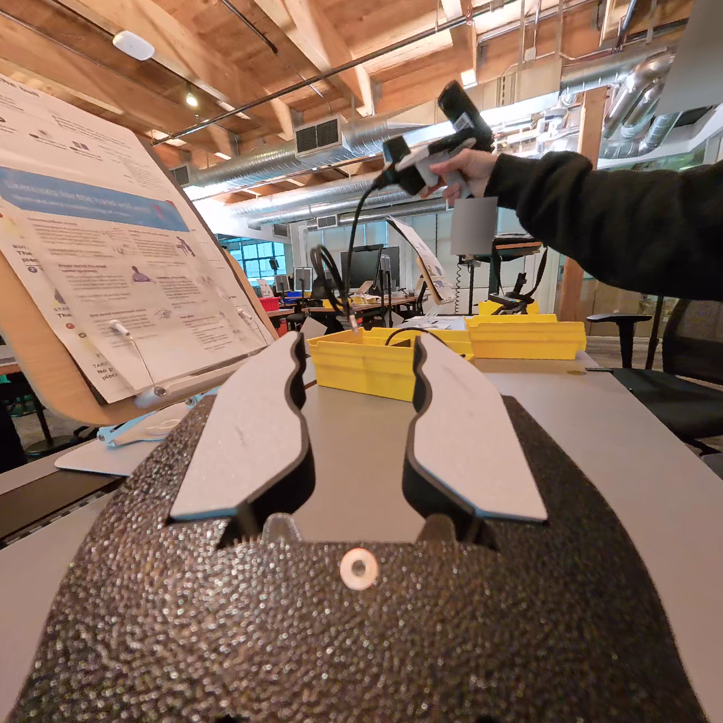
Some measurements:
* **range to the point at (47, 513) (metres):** 0.304
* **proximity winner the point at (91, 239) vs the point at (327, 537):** point at (327, 537)
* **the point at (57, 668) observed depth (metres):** 0.042
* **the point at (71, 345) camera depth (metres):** 0.290
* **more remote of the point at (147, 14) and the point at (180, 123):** point at (180, 123)
